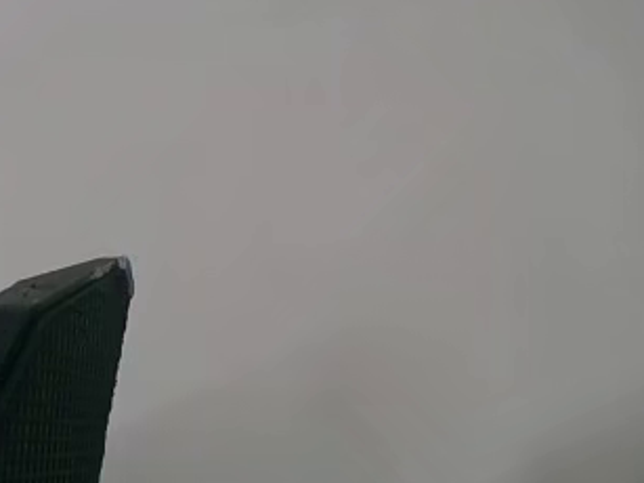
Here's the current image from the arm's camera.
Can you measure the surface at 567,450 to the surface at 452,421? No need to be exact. Approx. 2 cm
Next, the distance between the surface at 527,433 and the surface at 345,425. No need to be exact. Approx. 3 cm
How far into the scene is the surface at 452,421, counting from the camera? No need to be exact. Approx. 14 cm
